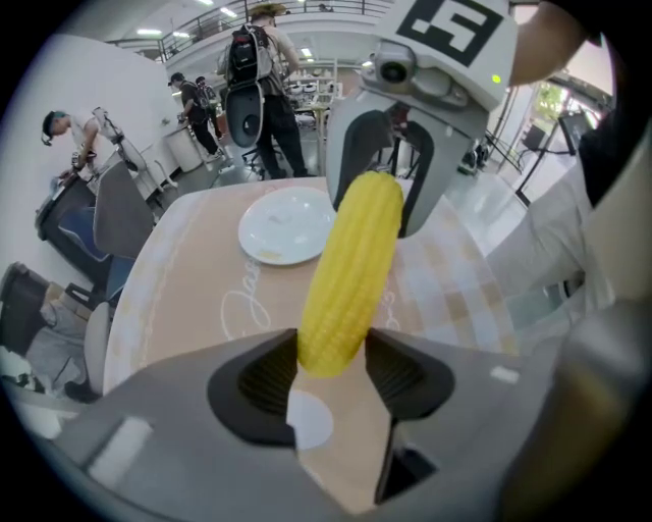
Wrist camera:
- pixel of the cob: (351, 264)
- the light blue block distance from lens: No light blue block in this image.
